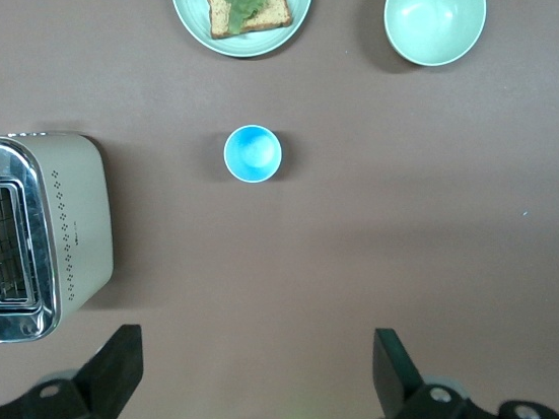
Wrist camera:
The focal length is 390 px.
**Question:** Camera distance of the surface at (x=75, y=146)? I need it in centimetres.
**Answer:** 53.9

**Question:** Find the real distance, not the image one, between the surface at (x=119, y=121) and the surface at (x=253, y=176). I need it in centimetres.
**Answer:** 22.8

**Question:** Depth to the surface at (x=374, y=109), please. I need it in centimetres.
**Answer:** 59.1

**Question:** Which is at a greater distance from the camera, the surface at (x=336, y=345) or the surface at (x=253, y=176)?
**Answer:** surface at (x=336, y=345)

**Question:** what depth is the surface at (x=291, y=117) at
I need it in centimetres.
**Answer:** 59.7

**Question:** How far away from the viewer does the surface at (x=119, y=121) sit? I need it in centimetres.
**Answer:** 60.1

